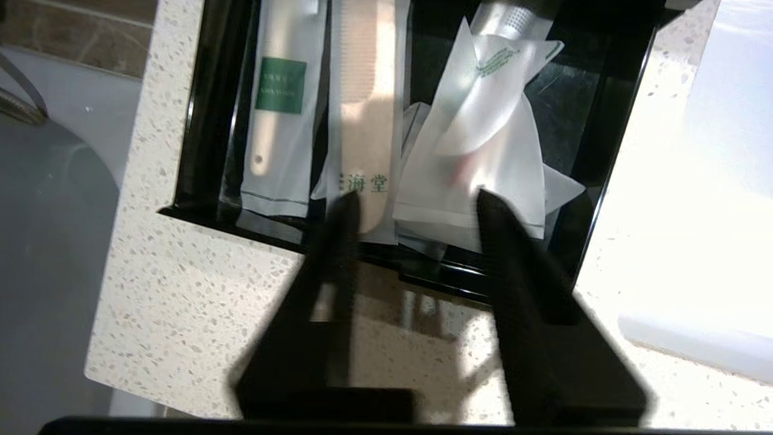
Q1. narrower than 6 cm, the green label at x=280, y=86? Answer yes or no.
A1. yes

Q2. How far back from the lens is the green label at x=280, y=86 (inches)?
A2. 8 in

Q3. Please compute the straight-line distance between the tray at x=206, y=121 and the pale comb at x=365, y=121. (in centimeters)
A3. 9 cm

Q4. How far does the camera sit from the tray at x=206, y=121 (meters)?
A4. 0.22 m

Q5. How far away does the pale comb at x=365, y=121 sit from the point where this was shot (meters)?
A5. 0.20 m

